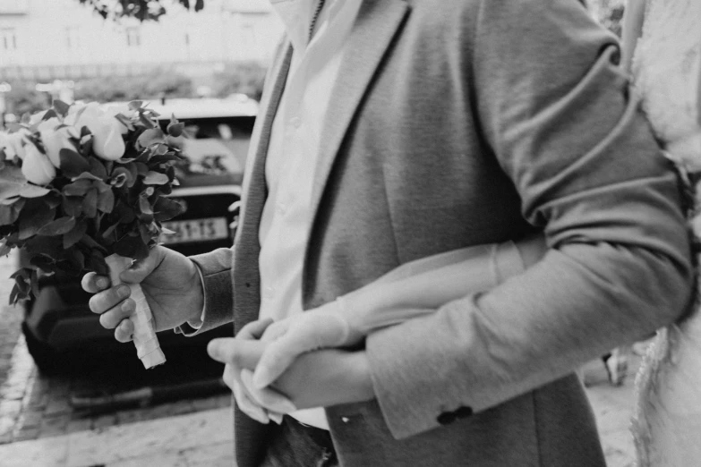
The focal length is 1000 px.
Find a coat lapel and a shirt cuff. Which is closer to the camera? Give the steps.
Coat lapel: pixel (255, 197), depth ≈ 111.1 cm
Shirt cuff: pixel (194, 322), depth ≈ 123.5 cm
Compare the depths: 111.1 < 123.5
Answer: coat lapel
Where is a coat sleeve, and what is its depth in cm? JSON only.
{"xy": [214, 291], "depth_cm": 120.9}
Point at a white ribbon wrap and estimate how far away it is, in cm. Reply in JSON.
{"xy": [138, 316], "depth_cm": 117.3}
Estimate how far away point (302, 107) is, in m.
1.049
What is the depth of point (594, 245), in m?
0.859
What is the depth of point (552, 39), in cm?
87.5
